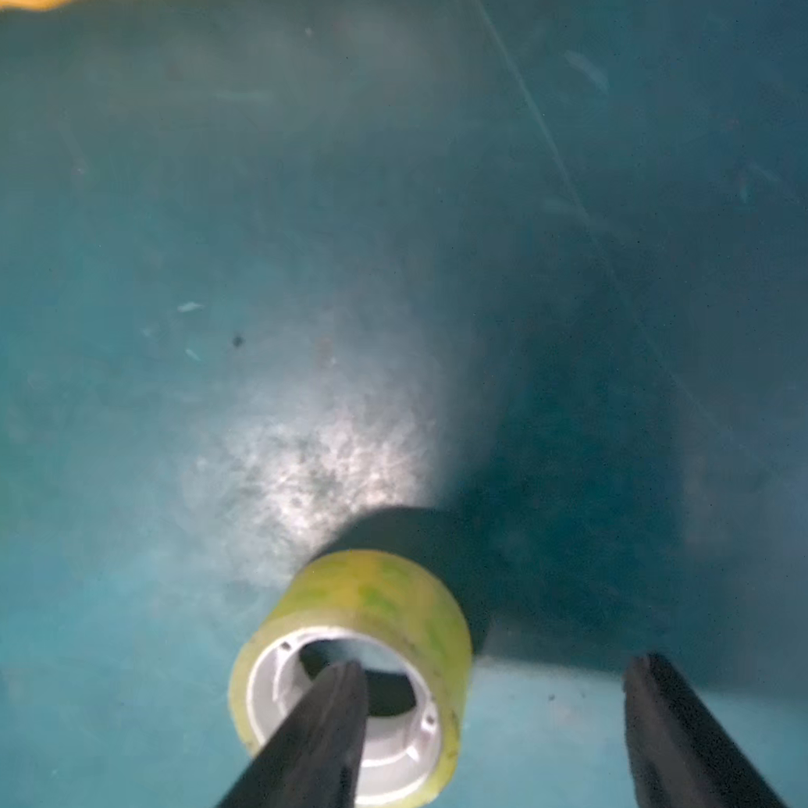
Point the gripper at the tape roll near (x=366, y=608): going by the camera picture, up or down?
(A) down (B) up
(B)
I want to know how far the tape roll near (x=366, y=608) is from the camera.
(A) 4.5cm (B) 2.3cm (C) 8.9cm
(C)
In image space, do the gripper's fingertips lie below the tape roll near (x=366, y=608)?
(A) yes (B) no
(A)
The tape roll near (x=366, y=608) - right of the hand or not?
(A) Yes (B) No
(B)
